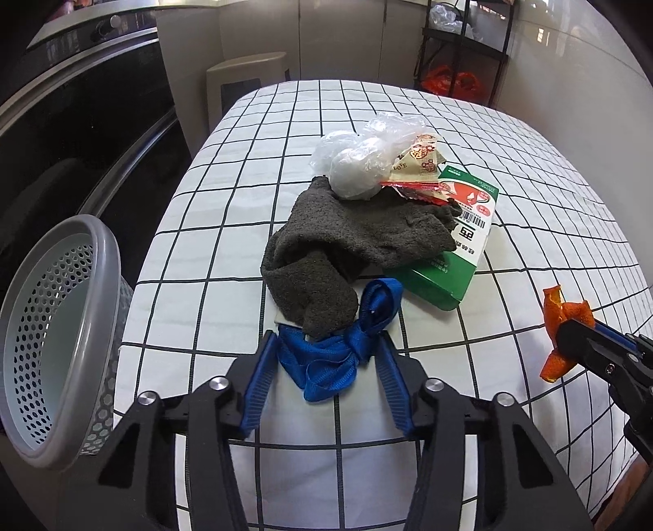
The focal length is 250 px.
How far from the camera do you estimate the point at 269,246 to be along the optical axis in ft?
0.425

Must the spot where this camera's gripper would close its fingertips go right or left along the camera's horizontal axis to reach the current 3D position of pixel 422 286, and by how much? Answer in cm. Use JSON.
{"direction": "right", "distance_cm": 5.2}

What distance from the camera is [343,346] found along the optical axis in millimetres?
115

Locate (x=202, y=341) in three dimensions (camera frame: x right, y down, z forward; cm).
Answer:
(-7.0, 3.8, 12.5)

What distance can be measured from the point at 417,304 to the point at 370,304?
43 millimetres

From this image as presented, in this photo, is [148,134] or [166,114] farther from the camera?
[166,114]

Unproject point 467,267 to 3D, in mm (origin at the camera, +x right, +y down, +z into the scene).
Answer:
(78, -3, 123)

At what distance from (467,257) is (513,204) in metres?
0.143

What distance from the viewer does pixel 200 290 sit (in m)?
0.142

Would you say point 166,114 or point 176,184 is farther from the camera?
point 176,184

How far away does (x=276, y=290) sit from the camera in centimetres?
12.0

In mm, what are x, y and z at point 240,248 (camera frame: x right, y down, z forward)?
(-57, -16, 160)

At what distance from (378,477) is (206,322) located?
123 millimetres

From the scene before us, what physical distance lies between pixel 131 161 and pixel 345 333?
62.9cm

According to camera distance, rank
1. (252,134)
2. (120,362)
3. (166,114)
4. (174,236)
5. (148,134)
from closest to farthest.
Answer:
(120,362) → (174,236) → (252,134) → (148,134) → (166,114)

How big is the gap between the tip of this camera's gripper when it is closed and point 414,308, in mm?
53

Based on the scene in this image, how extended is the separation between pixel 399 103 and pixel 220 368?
1.399 feet

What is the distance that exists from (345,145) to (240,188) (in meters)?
0.096

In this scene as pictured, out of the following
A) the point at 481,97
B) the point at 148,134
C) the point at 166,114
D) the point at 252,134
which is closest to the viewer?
the point at 252,134

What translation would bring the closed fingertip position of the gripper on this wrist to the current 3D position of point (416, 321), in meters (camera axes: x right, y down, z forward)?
(0.051, -0.008, 0.002)

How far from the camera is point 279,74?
0.642 m

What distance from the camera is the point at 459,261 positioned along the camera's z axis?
0.125 metres

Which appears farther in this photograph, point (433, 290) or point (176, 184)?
point (176, 184)

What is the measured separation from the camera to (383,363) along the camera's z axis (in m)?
0.103

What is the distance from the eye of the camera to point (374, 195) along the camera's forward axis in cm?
15.3

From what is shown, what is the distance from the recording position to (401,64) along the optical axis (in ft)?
2.572

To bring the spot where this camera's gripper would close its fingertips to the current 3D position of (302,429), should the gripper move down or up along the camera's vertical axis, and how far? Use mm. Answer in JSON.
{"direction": "down", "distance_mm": 39}
